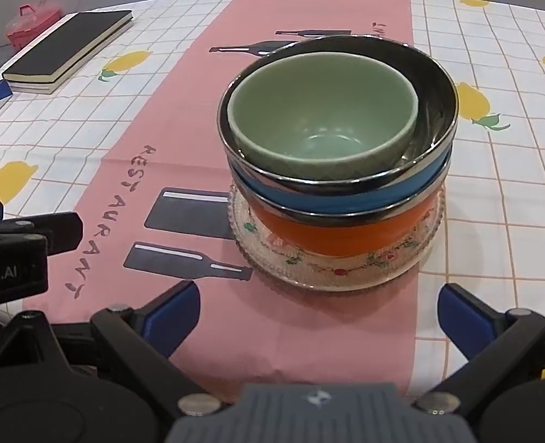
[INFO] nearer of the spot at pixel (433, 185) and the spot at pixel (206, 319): spot at pixel (433, 185)
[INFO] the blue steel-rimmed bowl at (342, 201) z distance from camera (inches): 7
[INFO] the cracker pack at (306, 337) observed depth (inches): no cracker pack in this image
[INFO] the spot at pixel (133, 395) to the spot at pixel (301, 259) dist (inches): 8
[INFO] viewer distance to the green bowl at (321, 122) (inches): 9
